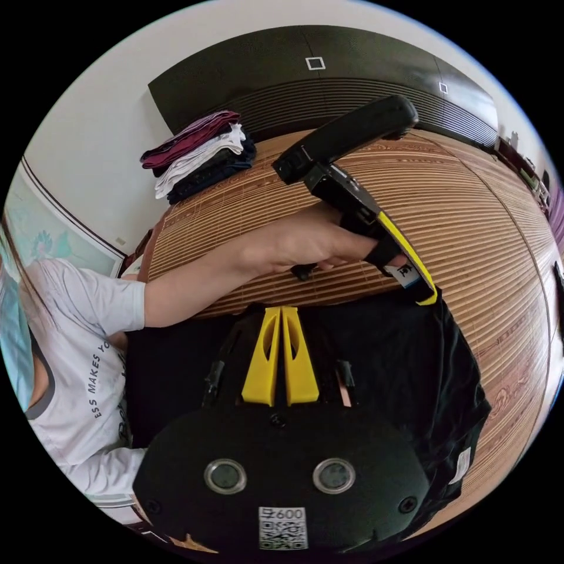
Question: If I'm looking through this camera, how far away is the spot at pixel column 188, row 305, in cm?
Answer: 37.6 cm

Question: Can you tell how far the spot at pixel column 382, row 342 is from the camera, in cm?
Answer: 28.4 cm

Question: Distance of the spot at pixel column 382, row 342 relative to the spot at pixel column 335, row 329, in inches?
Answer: 4.0 in

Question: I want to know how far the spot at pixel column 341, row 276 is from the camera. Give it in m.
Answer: 0.380 m

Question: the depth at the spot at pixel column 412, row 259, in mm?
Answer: 203 mm

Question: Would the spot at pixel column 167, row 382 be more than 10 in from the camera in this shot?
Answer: yes

